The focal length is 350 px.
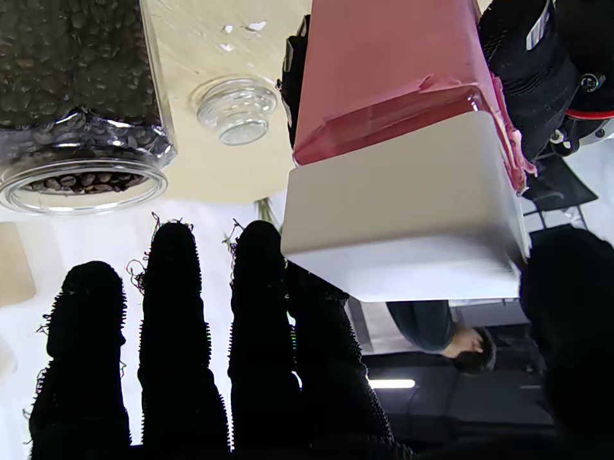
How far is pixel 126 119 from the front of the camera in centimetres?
17.9

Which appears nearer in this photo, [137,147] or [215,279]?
[137,147]

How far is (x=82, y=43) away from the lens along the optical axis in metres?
0.170

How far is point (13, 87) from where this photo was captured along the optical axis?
0.155 metres

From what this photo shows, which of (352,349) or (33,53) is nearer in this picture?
(352,349)

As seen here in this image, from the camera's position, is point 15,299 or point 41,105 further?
point 15,299

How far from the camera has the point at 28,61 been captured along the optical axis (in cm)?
15.7

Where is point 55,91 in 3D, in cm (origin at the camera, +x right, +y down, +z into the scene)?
(-12.6, -6.9, 15.9)

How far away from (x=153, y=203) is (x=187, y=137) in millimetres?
293

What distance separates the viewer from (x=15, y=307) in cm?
40.7

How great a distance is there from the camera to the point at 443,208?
0.078 m

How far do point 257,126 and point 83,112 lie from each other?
0.826 ft

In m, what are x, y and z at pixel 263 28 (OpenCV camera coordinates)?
(-0.039, -0.180, 0.308)

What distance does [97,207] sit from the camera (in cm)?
23.0

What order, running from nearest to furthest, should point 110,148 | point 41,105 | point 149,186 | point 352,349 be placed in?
point 352,349 → point 41,105 → point 110,148 → point 149,186

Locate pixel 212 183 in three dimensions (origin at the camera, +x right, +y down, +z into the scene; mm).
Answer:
(-199, -99, 713)

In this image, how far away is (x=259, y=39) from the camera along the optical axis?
32.0cm

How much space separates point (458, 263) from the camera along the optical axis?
8.8 cm

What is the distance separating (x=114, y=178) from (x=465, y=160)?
223 millimetres

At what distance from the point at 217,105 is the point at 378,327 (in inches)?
122.95

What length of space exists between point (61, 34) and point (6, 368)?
41.3 cm

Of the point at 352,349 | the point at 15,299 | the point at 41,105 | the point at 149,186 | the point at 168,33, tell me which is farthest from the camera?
the point at 15,299

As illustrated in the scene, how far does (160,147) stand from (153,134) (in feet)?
0.040
